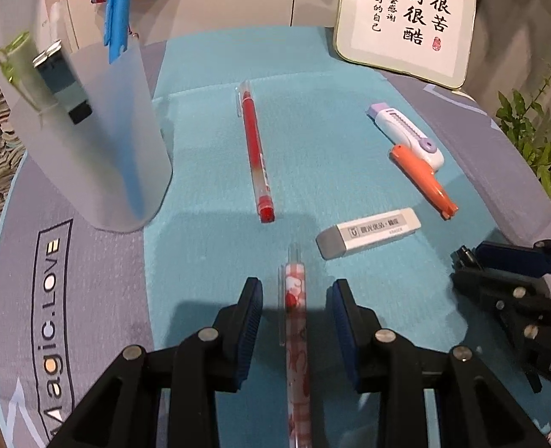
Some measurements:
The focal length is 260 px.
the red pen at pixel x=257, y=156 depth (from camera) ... 16.8 cm.
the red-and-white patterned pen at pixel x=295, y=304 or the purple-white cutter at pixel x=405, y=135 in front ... The red-and-white patterned pen.
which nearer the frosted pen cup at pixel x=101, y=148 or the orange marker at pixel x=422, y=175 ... The frosted pen cup.
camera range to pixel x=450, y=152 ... 19.0 cm.
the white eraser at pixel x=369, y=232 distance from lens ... 13.5 cm.
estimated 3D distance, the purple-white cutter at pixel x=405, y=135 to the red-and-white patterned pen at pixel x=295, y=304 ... 15.2 cm.
